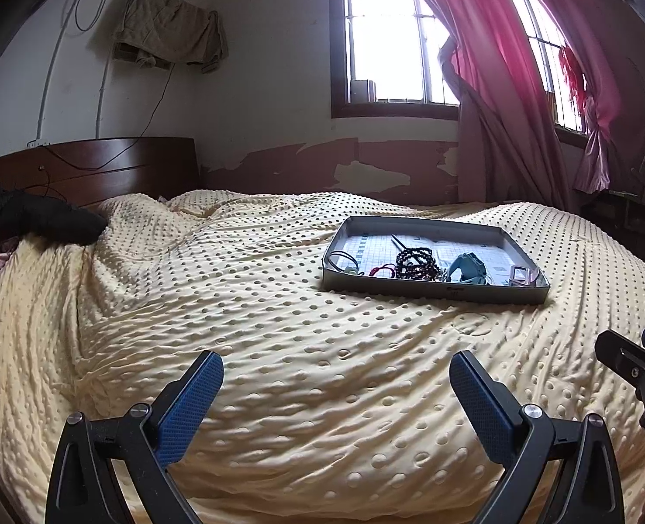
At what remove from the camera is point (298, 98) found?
1231mm

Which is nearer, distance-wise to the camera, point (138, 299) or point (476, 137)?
point (138, 299)

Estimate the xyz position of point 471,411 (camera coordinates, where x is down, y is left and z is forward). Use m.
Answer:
(0.052, -0.052, 0.073)

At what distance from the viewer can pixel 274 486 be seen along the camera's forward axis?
0.140 metres

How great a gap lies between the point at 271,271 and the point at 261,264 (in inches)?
0.88

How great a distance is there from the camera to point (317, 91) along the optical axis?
3.921 feet

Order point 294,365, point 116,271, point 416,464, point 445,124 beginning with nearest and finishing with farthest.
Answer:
point 416,464 < point 294,365 < point 116,271 < point 445,124

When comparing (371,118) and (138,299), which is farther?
(371,118)

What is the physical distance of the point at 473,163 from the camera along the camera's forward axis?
1044 mm

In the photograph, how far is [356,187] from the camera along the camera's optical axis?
1.307 metres

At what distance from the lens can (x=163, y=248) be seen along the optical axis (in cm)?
52.6

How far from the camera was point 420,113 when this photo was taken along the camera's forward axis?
110.1cm

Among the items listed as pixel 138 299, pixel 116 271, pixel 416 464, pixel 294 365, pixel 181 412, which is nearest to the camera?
pixel 181 412

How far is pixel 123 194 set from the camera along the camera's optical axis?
3.121 feet

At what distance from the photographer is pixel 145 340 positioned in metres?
0.237

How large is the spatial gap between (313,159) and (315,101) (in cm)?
32.4

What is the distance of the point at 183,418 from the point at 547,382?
27.1 cm

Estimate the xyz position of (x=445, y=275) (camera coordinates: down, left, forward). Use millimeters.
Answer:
(18, -173, 350)

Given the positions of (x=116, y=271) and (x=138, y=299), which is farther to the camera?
(x=116, y=271)

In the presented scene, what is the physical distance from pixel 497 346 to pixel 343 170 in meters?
1.205

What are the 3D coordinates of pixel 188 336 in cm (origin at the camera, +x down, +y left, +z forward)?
(7.5, 14.0, 24.7)

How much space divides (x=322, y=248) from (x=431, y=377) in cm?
33.7

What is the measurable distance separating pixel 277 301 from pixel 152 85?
1.504 m
